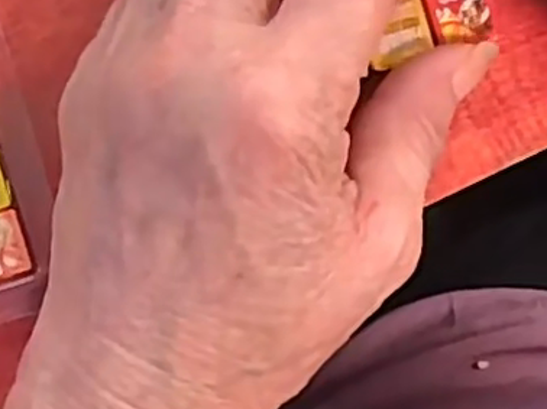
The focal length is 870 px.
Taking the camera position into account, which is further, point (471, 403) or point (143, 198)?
point (471, 403)

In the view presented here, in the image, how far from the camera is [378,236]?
0.622 ft

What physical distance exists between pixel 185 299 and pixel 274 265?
19 mm

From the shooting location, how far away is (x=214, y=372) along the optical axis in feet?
0.595

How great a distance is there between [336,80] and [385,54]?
0.049 meters

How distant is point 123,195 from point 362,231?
5.1 cm

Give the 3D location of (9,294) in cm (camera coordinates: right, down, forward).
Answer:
(-7.0, 2.4, 23.1)

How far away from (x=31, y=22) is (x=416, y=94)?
10.2 centimetres

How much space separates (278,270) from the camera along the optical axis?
0.175m

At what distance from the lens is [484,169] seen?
22.5 centimetres

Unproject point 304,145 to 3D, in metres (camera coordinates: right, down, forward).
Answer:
(0.006, -0.012, 0.169)

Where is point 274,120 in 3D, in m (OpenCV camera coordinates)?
(0.000, -0.016, 0.165)

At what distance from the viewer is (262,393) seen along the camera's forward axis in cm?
18.5

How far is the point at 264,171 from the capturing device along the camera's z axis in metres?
0.169

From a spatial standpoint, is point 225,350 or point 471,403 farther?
point 471,403

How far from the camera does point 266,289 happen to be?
6.93 inches

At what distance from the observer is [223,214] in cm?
17.1

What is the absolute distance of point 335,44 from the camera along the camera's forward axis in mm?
174

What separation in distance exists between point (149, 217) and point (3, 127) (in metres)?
0.068

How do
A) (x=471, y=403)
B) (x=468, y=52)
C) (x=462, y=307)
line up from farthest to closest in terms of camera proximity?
1. (x=462, y=307)
2. (x=471, y=403)
3. (x=468, y=52)

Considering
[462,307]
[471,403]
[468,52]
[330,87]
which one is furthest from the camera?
[462,307]

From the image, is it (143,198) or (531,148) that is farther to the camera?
(531,148)

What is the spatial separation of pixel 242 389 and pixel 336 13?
0.263ft
